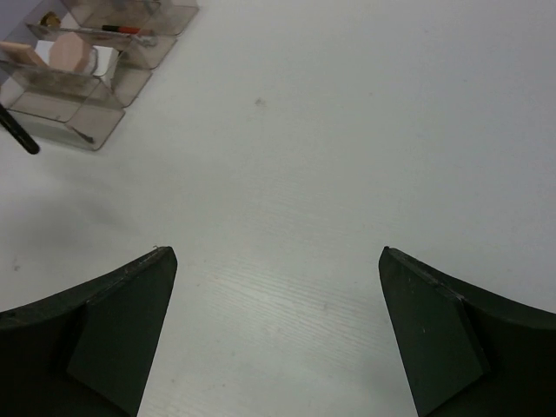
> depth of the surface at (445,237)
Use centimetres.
31.6 centimetres
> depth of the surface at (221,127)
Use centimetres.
43.5 centimetres
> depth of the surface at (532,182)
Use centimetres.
32.4 centimetres
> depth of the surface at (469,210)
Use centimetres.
32.3 centimetres
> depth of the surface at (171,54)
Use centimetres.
52.9 centimetres
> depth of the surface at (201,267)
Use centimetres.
34.9 centimetres
